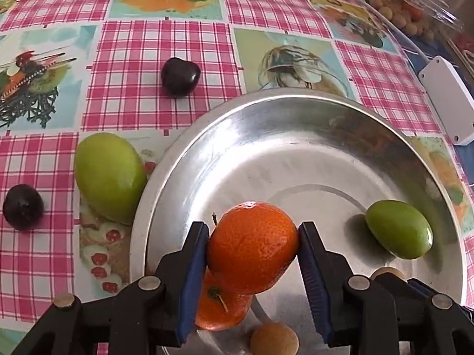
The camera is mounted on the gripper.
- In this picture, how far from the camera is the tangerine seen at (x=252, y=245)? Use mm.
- Looks like 101 millimeters.
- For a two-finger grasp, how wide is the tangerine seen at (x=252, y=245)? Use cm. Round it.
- Around 3 centimeters across.
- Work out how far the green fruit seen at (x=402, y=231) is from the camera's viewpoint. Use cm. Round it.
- The green fruit seen at (x=402, y=231) sits about 17 centimeters away.
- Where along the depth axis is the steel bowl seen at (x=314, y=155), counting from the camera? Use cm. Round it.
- It's about 21 centimeters away.
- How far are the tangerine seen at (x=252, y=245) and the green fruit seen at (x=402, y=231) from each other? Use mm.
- Roughly 126 millimeters in a straight line.
